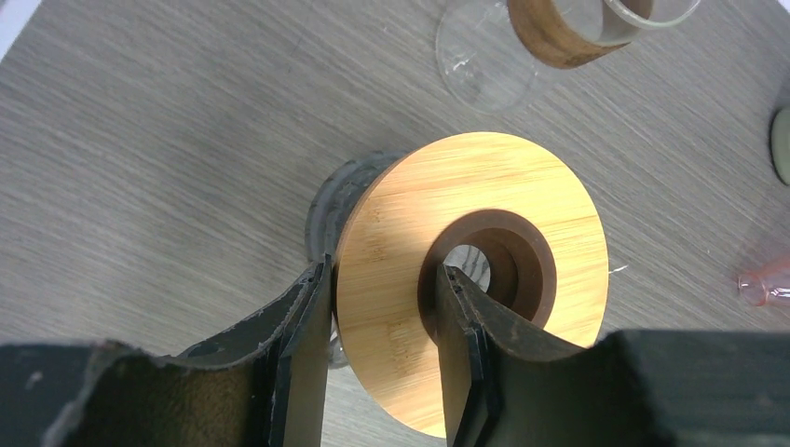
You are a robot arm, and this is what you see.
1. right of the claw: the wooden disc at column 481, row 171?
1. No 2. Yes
2. Yes
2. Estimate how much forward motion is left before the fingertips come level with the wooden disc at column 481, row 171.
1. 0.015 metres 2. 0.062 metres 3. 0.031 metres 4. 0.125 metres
3. 0.031 metres
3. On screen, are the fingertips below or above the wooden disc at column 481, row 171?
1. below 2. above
1. below
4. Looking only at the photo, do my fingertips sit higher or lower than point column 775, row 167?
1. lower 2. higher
1. lower
